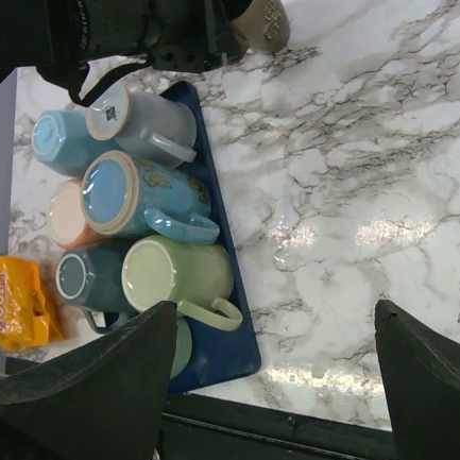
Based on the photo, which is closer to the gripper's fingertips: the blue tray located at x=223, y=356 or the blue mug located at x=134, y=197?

blue mug

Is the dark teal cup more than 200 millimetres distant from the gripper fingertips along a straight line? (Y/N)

Y.

